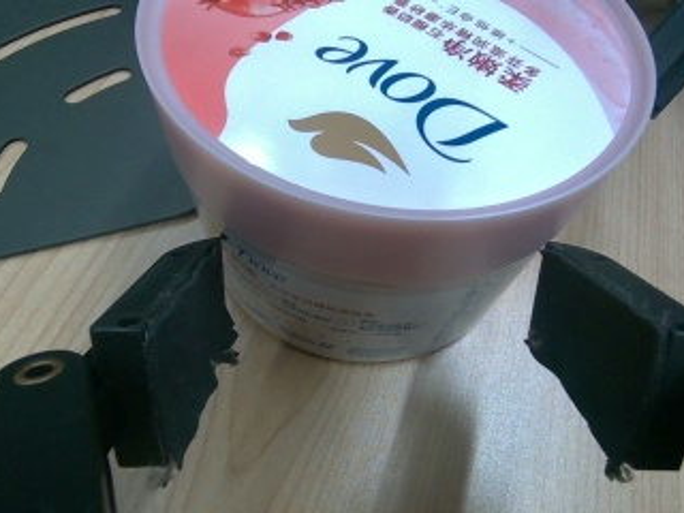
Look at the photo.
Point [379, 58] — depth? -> 8.2 cm.
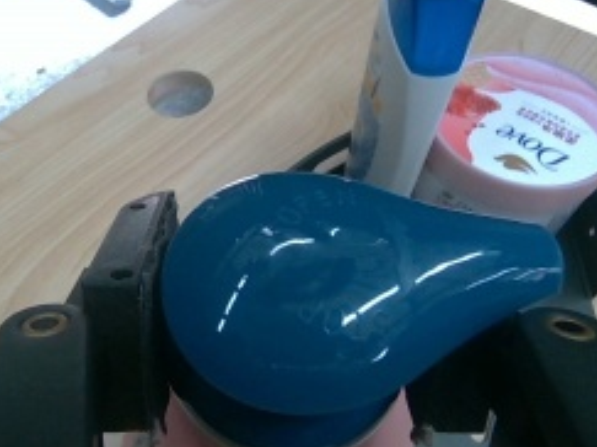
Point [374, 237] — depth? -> 8.0 cm.
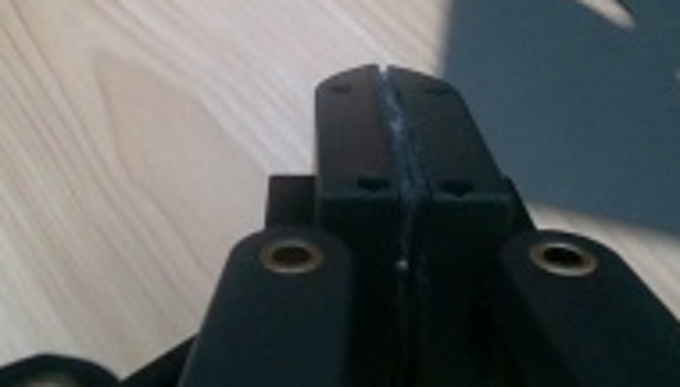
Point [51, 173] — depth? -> 15.6 cm.
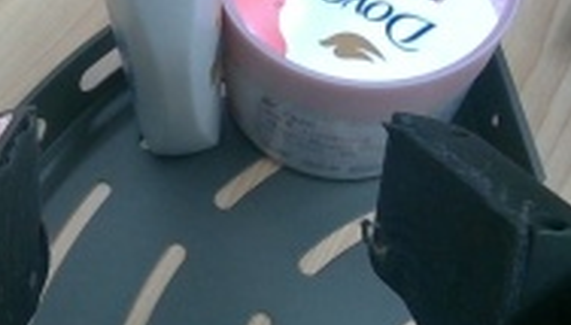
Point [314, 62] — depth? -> 20.4 cm.
